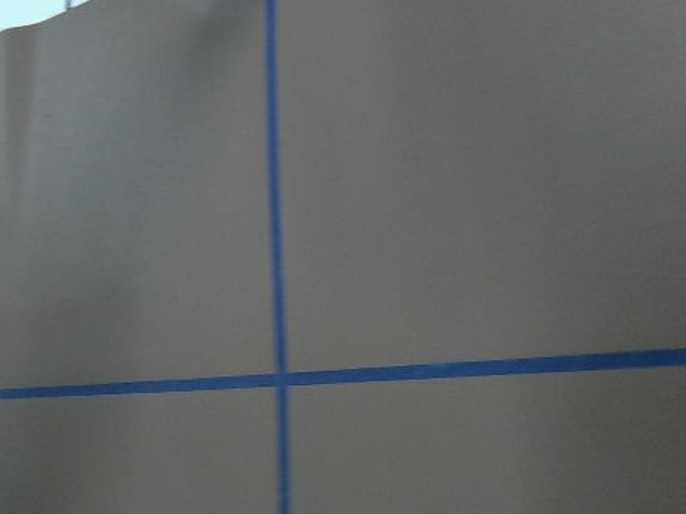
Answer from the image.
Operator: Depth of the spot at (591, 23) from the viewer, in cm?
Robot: 46.3 cm
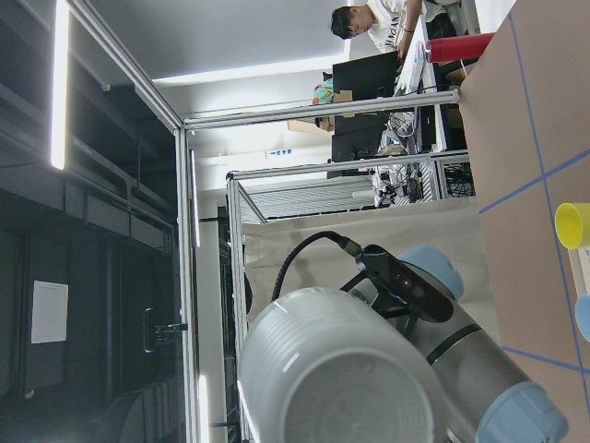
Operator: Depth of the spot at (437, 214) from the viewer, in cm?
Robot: 189.1 cm
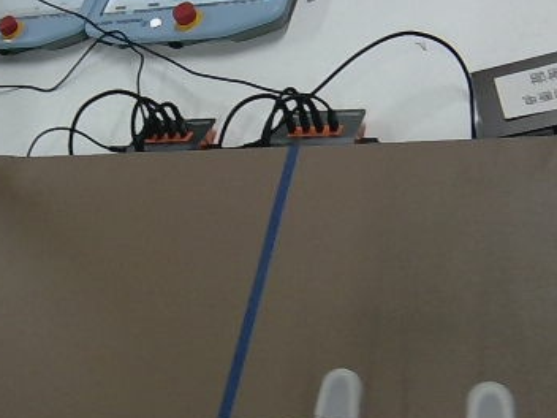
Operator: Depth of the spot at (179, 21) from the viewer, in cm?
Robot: 90.9 cm
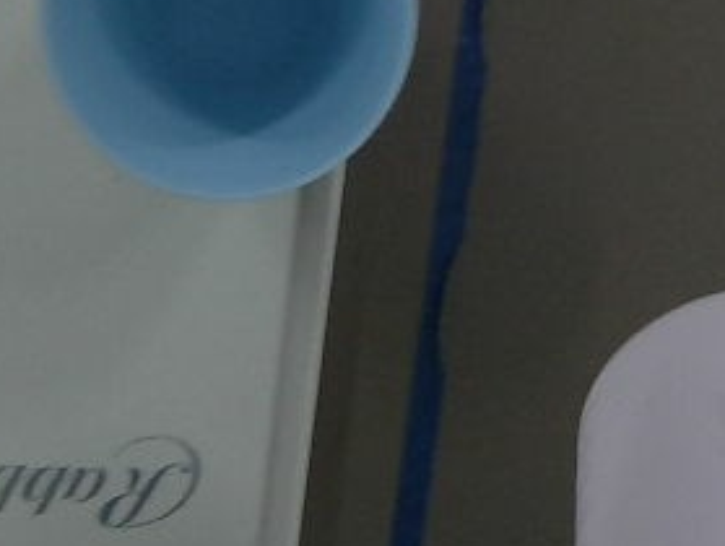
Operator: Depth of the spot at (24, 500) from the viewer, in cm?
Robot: 35.7 cm
